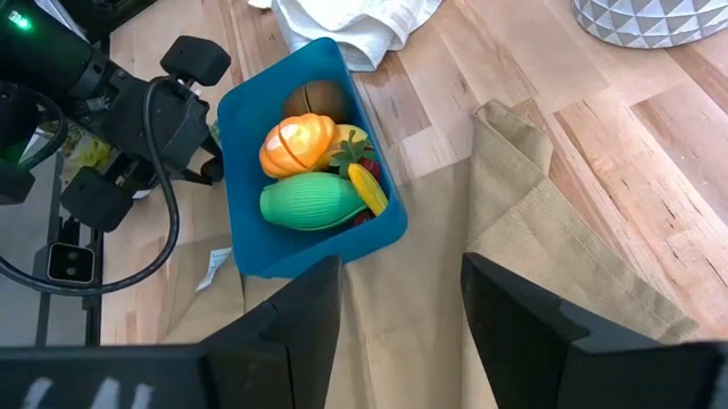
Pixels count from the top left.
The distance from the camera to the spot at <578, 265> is 246 mm.
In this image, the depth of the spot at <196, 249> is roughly 375 mm.
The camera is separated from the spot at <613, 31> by 277 mm.
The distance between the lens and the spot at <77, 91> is 226 mm.
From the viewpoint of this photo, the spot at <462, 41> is 345 mm away.
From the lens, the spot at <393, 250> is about 299 mm away.
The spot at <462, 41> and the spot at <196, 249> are 332 mm apart.
